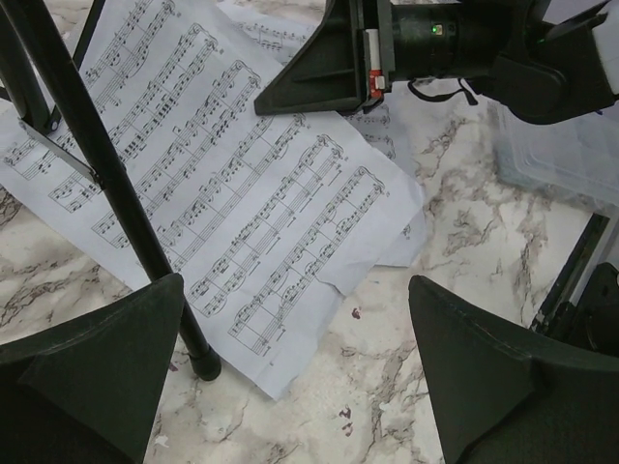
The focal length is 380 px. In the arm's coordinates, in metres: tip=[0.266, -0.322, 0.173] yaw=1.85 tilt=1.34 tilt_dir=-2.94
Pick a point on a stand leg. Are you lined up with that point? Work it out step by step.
Stand leg: at (31, 19)
Where the gripper would land if it went straight down: (234, 349)
Error right in the image ≈ -0.106 m
Error up in the image ≈ 0.078 m
Image right, in the arm's axes = (cos(yaw), sin(yaw)) = (cos(1.85), sin(1.85)) = (-0.276, 0.961)
Image up, in the arm's axes = (-sin(yaw), cos(yaw)) = (-0.961, -0.276)
Move = error right × image right + error up × image up = -0.106 × (-0.276, 0.961) + 0.078 × (-0.961, -0.276) = (-0.046, -0.123) m
Goal = tip + move = (0.266, -0.322) + (-0.046, -0.123) = (0.220, -0.445) m
Length of the move = √((-0.046)² + (-0.123)²) = 0.131 m
Lined up (within 0.02 m)? 0.131 ≥ 0.02, so no
